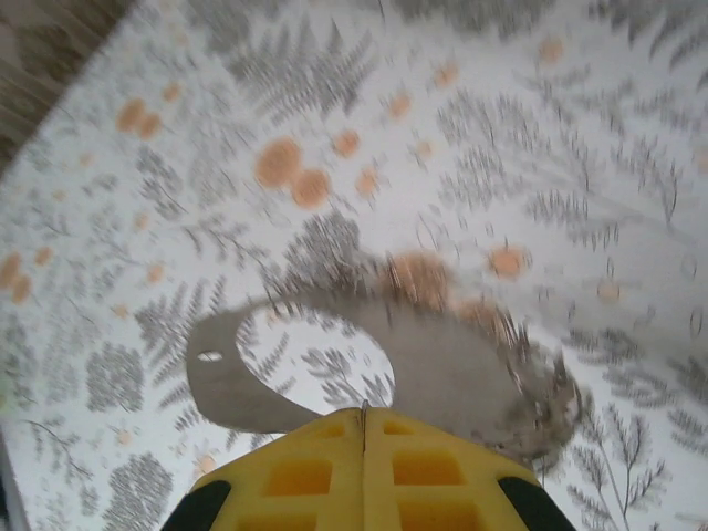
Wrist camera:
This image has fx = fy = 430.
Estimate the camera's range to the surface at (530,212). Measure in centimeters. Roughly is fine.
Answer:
About 23 cm.
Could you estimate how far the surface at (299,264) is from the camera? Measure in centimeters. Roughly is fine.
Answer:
Roughly 28 cm.
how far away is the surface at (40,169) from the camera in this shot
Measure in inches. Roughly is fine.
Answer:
Looks like 19 in.
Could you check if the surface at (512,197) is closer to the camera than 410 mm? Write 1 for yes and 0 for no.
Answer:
1
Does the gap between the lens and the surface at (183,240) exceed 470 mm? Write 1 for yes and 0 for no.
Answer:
0
